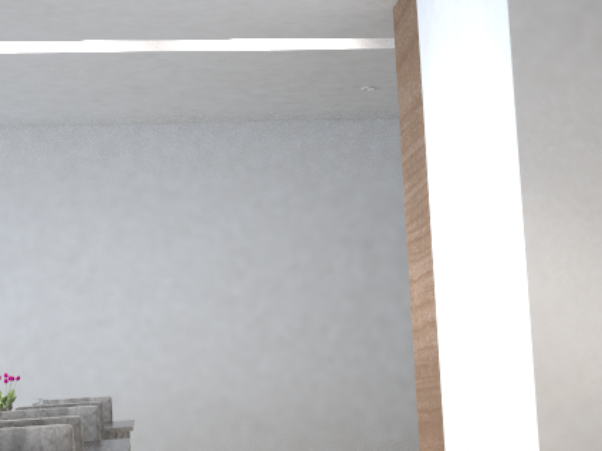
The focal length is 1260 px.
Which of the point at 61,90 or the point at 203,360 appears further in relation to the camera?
the point at 203,360

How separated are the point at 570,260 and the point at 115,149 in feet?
16.1

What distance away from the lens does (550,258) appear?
3932mm

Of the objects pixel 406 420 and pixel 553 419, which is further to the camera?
pixel 406 420

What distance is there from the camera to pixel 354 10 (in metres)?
5.87

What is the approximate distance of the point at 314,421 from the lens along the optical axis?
327 inches

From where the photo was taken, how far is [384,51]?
263 inches

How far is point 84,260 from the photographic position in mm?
8255

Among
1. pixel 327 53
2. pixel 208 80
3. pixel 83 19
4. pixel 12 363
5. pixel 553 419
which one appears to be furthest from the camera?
pixel 12 363

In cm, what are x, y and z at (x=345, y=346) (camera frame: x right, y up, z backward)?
(30, -81, -839)

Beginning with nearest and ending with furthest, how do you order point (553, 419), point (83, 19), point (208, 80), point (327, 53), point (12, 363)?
point (553, 419), point (83, 19), point (327, 53), point (208, 80), point (12, 363)

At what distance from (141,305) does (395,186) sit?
1880 mm

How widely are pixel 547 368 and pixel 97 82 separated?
396cm

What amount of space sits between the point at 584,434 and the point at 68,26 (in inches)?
128

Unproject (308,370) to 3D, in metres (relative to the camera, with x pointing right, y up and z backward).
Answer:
(0.06, -0.96, -8.34)

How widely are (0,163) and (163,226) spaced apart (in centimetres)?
111

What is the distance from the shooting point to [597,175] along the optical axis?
3983 mm

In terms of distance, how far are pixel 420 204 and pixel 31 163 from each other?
3664mm

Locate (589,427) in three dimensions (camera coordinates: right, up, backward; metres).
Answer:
(0.91, -0.63, -3.88)

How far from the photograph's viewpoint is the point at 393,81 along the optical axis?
743 centimetres

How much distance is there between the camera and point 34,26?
19.4ft

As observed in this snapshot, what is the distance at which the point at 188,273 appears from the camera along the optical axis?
8321mm

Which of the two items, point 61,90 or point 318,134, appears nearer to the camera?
point 61,90
